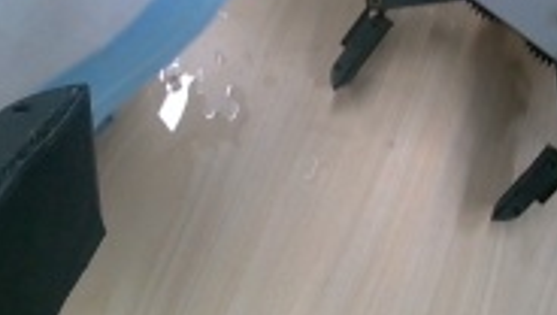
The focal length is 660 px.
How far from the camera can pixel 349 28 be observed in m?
0.309

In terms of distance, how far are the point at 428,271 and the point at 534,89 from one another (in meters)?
0.113

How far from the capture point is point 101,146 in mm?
311

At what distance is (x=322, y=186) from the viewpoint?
1.030 feet

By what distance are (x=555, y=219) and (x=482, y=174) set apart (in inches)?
1.55

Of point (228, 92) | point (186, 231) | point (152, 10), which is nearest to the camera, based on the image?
point (152, 10)

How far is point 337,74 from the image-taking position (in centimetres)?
31.1

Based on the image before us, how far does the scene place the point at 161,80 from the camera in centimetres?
32.4

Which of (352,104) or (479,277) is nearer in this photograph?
(479,277)

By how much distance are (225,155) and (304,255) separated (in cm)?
5.9

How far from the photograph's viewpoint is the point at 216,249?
0.989ft

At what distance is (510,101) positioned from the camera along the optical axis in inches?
13.23

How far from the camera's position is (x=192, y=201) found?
30.7cm

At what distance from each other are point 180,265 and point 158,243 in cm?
1.3

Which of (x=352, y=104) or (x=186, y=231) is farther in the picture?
(x=352, y=104)

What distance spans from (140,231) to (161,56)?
0.168 metres

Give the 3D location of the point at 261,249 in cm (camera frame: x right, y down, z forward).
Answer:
(-0.7, 4.1, 30.3)

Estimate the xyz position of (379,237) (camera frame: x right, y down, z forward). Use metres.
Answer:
(0.047, 0.036, 0.309)

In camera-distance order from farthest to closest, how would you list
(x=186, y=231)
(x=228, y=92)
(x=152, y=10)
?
(x=228, y=92), (x=186, y=231), (x=152, y=10)

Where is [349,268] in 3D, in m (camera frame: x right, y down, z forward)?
(0.032, 0.049, 0.304)

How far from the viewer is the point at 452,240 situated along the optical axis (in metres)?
0.311

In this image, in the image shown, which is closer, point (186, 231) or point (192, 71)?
point (186, 231)

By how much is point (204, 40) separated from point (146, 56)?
0.194 m
